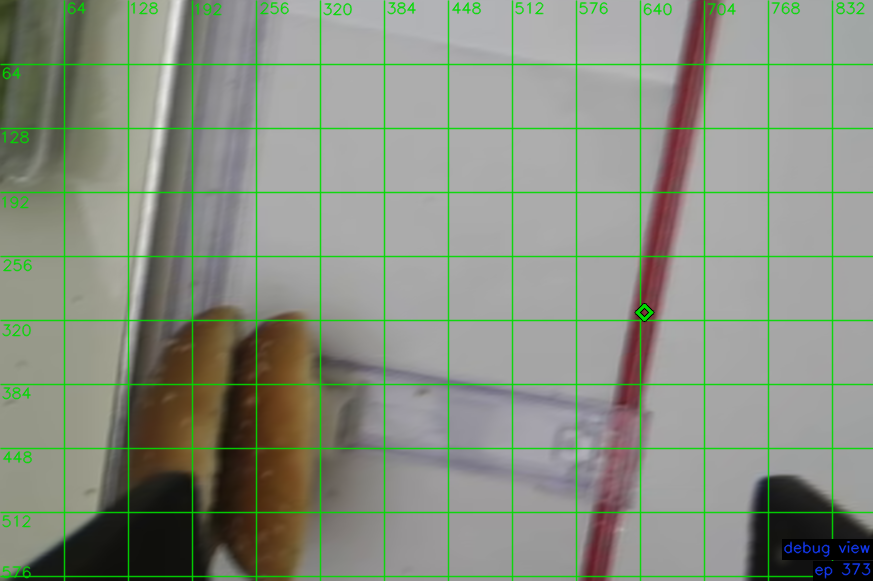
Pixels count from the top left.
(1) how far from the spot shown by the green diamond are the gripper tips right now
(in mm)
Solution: Around 237 millimetres to the spot shown by the green diamond.
